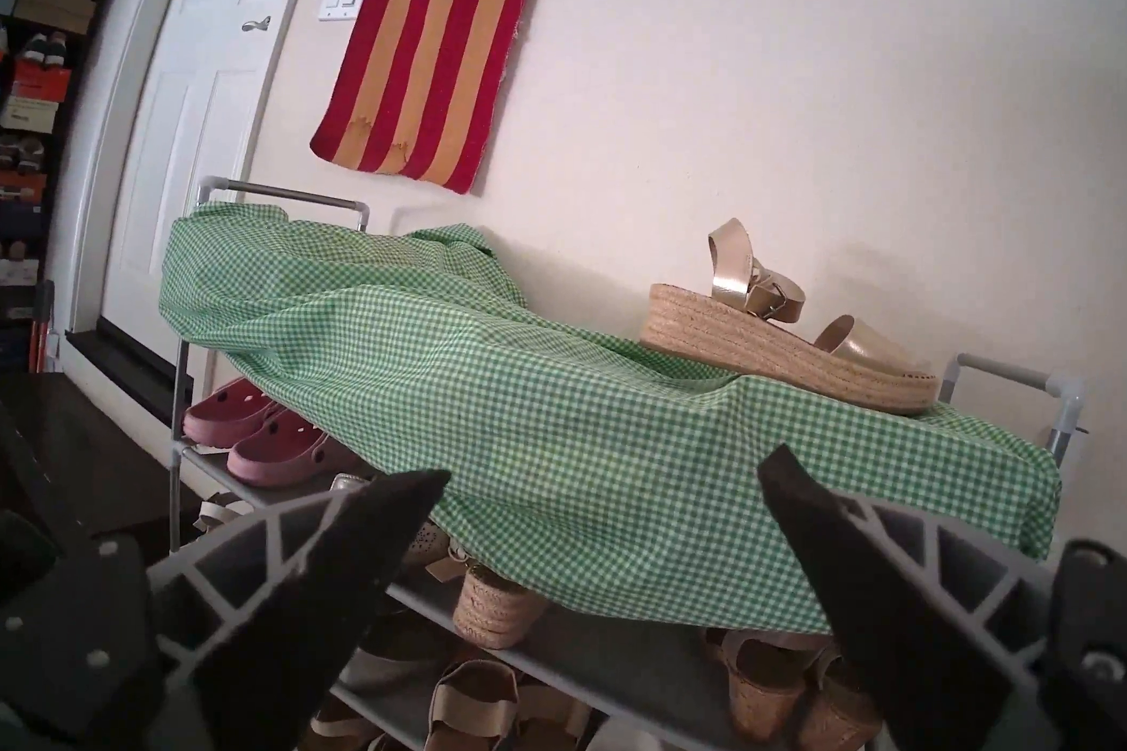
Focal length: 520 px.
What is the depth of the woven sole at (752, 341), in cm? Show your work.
Real size ≈ 24.6 cm
Endpoints: (648, 313), (937, 392)
Size in the image = √((937 - 648)² + (392 - 313)²) = 300 px
Depth = focal length · real size / size in the image = 520 · 24.6 / 300 = 42.6 cm
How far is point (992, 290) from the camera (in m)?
0.549
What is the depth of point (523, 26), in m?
0.759
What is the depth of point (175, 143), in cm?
124.1
